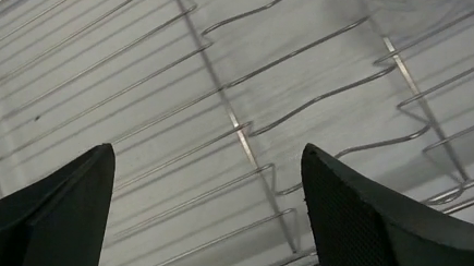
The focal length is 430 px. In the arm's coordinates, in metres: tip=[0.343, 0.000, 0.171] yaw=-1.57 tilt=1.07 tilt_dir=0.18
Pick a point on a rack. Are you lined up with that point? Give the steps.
Rack: at (95, 36)
Spot straight below the gripper: (275, 160)
Gap right in the image ≈ -0.144 m
Gap up in the image ≈ 0.099 m
Image right, in the arm's axes = (cos(yaw), sin(yaw)) = (cos(-1.57), sin(-1.57)) = (0.001, -1.000)
Image up, in the arm's axes = (-sin(yaw), cos(yaw)) = (1.000, 0.001)
Move = gap right × image right + gap up × image up = -0.144 × (0.001, -1.000) + 0.099 × (1.000, 0.001) = (0.099, 0.144) m
Goal = tip + move = (0.343, 0.000) + (0.099, 0.144) = (0.442, 0.144) m
Length of the move = √(0.099² + 0.144²) = 0.175 m
Lined up (within 0.02 m)? 0.175 ≥ 0.02, so no
